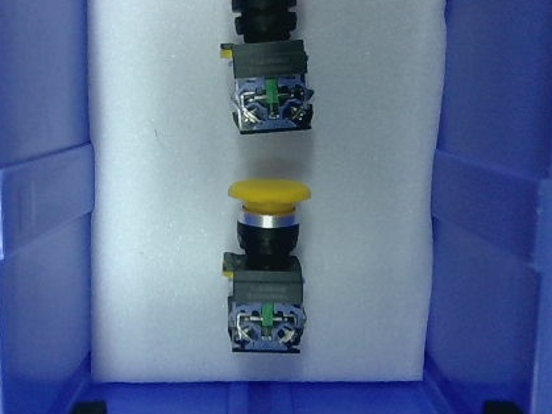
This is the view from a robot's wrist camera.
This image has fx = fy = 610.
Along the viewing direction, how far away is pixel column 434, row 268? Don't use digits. Three hundred nine millimetres
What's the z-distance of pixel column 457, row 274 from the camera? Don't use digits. Two hundred seventy-eight millimetres
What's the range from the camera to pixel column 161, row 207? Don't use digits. Three hundred three millimetres
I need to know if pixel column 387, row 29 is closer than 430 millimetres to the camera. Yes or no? Yes
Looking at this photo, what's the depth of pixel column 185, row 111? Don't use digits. Two hundred ninety-six millimetres
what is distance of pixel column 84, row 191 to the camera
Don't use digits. Two hundred eighty-three millimetres
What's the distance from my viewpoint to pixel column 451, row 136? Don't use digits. Two hundred eighty-six millimetres
